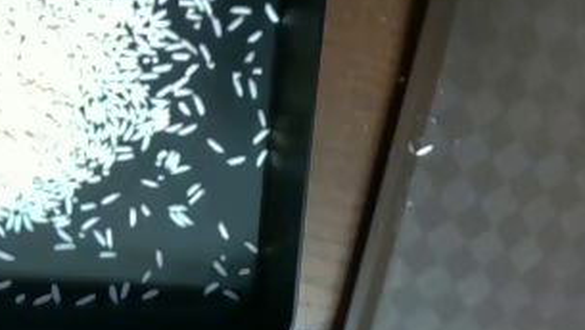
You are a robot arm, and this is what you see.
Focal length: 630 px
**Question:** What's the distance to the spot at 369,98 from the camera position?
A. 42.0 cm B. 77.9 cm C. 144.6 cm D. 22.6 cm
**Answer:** D

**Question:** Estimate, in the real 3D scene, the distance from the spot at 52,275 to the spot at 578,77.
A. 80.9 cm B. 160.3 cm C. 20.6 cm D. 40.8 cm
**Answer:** C

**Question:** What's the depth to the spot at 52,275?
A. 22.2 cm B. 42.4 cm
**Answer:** A

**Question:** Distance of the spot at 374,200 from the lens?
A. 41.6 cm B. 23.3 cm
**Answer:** B

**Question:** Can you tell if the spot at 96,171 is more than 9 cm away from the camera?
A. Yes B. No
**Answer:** A

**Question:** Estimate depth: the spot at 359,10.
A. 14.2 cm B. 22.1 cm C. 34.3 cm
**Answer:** B

